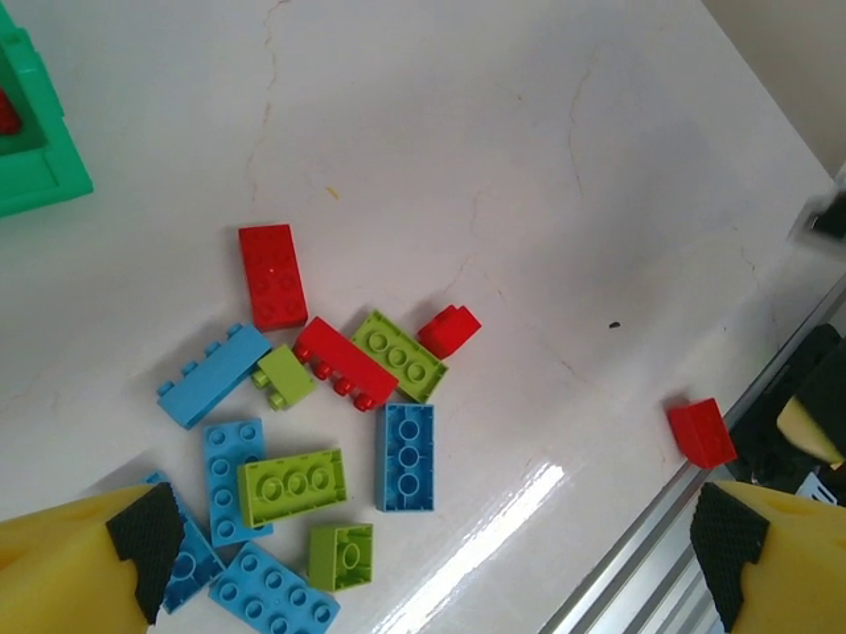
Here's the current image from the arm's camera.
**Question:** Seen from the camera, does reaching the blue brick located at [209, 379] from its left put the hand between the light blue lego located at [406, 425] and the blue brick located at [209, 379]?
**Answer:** no

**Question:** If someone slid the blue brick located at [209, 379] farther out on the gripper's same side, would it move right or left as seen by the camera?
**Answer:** left

